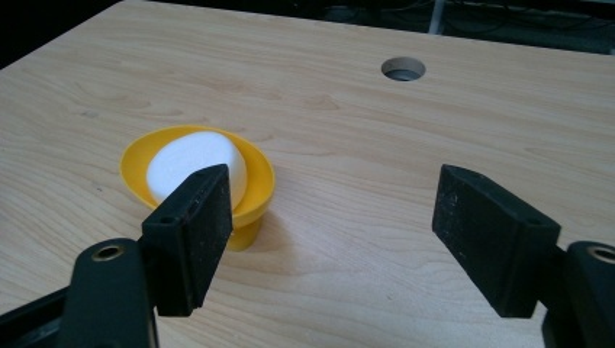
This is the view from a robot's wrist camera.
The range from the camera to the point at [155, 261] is 0.068 m.
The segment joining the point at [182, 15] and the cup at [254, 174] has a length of 0.418 m.
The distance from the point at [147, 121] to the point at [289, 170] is 0.183 m.
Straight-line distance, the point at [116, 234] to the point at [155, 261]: 0.229 m.
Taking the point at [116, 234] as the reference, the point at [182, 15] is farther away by 0.252 m.
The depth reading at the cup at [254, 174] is 0.227 m.
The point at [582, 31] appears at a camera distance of 1.620 m.
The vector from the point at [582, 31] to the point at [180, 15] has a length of 2.027 m.
